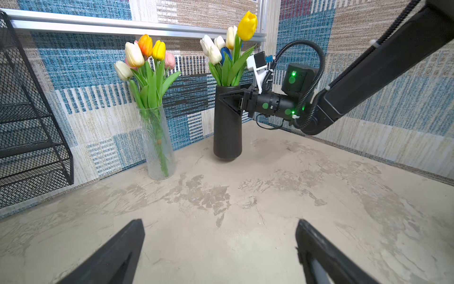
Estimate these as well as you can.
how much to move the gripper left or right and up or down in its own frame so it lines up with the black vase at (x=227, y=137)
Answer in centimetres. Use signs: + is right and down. 3.2, 12.9
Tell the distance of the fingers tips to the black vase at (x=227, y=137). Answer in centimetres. 39.1
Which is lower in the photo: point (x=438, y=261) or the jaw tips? point (x=438, y=261)
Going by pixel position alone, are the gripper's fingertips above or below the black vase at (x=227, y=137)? below
